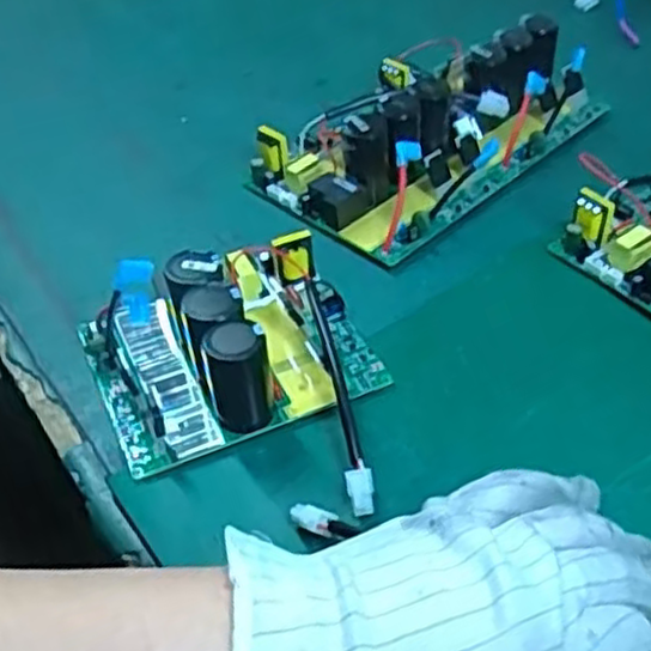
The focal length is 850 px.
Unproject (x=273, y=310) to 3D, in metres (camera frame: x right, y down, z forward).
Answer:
(-0.030, -0.009, 0.490)

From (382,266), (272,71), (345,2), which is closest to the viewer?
(382,266)

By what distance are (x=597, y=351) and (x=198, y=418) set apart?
0.214 meters

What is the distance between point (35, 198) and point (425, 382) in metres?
0.320

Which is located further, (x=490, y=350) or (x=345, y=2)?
(x=345, y=2)

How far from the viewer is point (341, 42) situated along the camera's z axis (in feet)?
2.358

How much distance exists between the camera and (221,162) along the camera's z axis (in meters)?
0.605

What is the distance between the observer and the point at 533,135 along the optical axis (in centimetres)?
58.3

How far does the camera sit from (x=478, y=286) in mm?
496

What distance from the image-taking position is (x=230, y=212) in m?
0.575

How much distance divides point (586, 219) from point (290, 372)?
0.196 meters

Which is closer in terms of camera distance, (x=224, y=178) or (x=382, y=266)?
(x=382, y=266)

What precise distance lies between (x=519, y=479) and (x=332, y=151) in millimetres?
346

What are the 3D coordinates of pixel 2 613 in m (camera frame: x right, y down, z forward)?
(-0.091, 0.081, 0.243)

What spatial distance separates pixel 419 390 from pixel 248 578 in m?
0.209

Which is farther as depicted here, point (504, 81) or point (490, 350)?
point (504, 81)

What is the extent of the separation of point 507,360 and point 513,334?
0.020 meters

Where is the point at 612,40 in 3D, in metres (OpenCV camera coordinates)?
(0.241, -0.240, 0.707)

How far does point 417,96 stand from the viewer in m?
0.551

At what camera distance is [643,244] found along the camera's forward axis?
47.0 cm

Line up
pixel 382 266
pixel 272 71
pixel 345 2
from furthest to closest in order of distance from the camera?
pixel 345 2 > pixel 272 71 > pixel 382 266

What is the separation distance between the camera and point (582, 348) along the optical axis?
45.1cm

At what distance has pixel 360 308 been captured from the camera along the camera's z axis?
48.4 centimetres
